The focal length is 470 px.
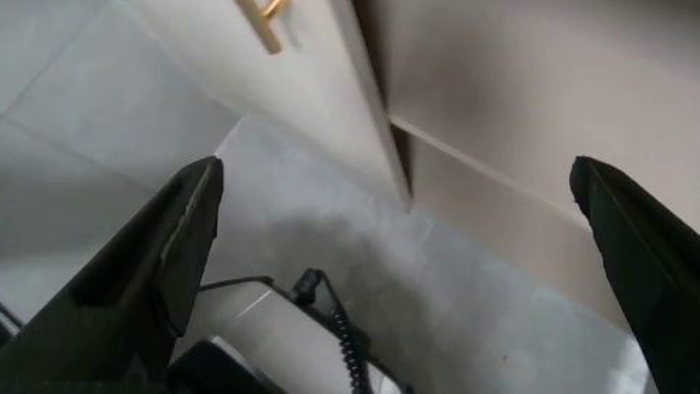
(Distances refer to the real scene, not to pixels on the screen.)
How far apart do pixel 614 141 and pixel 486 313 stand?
0.424 metres

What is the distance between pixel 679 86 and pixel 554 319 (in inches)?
17.09

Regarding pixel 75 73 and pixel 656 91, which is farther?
pixel 75 73

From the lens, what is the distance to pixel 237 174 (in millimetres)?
933

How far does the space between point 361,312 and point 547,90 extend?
0.509 m

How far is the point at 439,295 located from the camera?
30.96 inches

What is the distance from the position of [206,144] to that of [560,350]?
0.706 m

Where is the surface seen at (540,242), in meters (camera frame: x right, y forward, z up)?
(0.262, 0.634, -0.062)

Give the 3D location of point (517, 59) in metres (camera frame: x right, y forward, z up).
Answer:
(0.166, 0.451, 0.136)

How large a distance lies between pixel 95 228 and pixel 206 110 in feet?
0.889

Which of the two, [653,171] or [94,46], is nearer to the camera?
[653,171]

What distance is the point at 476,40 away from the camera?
0.461 m

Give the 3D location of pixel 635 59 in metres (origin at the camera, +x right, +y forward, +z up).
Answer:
(0.267, 0.420, 0.129)

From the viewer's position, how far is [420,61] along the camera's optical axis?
1.534ft

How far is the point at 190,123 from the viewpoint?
2.735ft

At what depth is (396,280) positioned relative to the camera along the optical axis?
0.812 meters

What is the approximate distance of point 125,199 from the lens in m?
0.807

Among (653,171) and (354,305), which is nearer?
(653,171)

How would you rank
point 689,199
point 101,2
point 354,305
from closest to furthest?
point 689,199 < point 101,2 < point 354,305

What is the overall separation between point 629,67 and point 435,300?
19.05 inches

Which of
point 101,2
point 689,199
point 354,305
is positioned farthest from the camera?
point 354,305

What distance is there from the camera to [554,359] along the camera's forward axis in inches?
28.06

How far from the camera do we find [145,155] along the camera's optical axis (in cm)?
79.1
